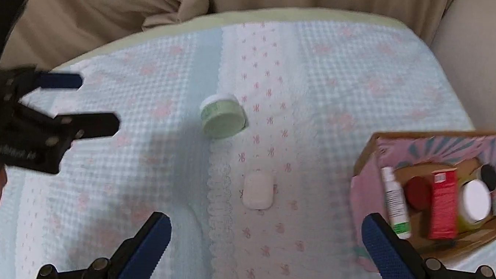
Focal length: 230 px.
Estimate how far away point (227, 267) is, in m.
0.28
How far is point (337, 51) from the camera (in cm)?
46.6
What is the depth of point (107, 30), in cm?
60.3
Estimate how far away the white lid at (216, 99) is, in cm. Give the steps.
Actual span ≈ 5.7 cm
Edge pixels: (200, 103), (235, 96)
Span in pixels = √((235 − 200)² + (103 − 96)²) = 36 px
Distance from the camera = focal length × actual span ÷ span in pixels = 230 × 5.7 ÷ 36 = 36.4 cm
